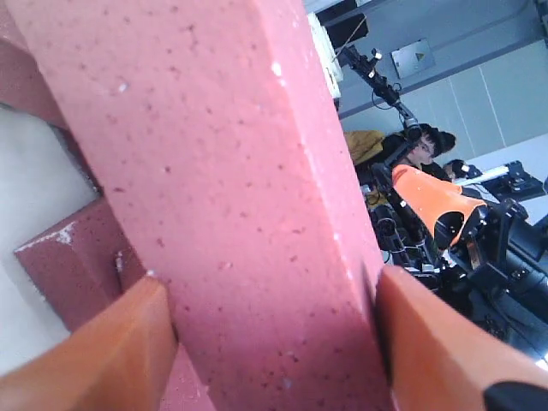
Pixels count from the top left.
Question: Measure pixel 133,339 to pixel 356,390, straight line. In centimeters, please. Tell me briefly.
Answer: Approximately 5.6 centimeters.

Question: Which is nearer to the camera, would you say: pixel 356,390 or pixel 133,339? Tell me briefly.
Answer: Should be pixel 133,339.

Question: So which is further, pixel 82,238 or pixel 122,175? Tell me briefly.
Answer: Pixel 82,238 is the farther one.

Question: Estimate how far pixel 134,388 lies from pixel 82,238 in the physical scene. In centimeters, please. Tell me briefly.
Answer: It's about 23.9 centimeters.

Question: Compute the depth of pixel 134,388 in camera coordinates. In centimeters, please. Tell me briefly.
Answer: The camera is 8.4 centimeters from pixel 134,388.

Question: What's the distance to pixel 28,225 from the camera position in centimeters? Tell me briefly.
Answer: 32.1 centimeters, roughly.

